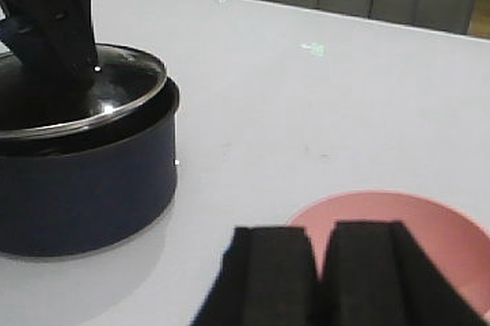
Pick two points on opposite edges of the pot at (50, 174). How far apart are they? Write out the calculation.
Real span ≈ 12.7 cm
Opposite edges: (26, 75), (26, 254)
Apparent span = 254 - 75 = 179 px
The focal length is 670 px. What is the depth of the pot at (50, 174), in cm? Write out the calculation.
Depth = focal length * real span / apparent span = 670 * 12.7 / 179 = 47.5 cm
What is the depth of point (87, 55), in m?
0.478
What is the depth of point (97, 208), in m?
0.460
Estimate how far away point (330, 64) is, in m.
0.818
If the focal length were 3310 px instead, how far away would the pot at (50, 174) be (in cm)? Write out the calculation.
Depth = focal length * real span / apparent span = 3310 * 12.7 / 179 = 234.8 cm
